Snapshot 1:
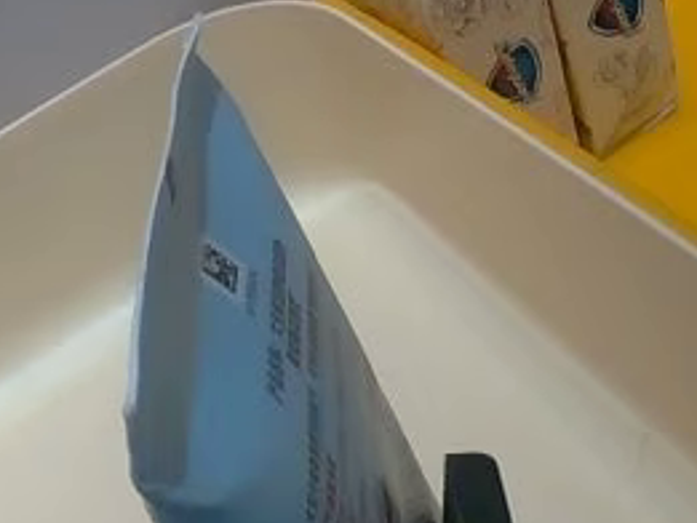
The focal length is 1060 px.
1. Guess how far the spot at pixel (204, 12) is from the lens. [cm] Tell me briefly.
Estimated at 35.0 centimetres.
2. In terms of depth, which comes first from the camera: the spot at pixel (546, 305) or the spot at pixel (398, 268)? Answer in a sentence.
The spot at pixel (546, 305) is closer to the camera.
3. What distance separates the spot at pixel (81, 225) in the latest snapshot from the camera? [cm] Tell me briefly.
Maybe 35.8 centimetres.
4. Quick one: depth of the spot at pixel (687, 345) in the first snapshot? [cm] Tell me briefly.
Looks like 22.9 centimetres.
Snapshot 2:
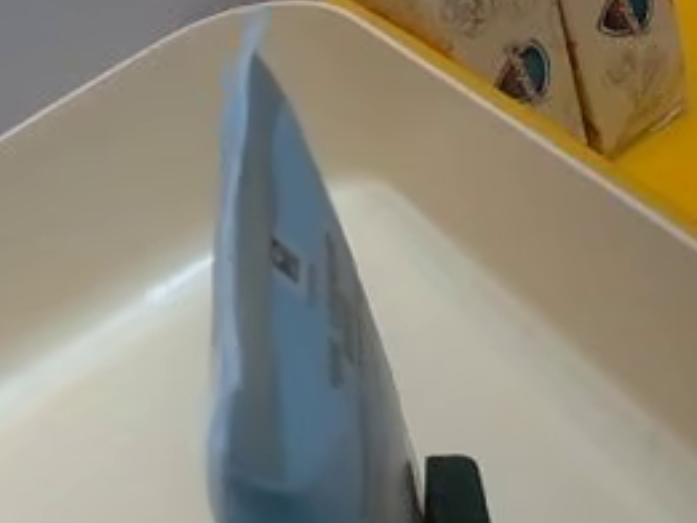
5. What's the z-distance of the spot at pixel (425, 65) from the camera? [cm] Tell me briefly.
Approximately 28.8 centimetres.
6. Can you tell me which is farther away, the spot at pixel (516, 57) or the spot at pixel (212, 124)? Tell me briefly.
Probably the spot at pixel (212, 124).
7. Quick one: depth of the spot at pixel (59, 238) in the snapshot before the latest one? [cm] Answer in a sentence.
The depth is 35.7 centimetres.
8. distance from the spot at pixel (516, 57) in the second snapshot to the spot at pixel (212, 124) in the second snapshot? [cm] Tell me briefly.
Roughly 10.9 centimetres in a straight line.
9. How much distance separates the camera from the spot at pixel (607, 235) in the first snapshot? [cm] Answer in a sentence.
That's 23.7 centimetres.
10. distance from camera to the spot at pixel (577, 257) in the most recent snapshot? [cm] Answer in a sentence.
That's 26.0 centimetres.
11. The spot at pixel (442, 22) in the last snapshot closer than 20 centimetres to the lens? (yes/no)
no
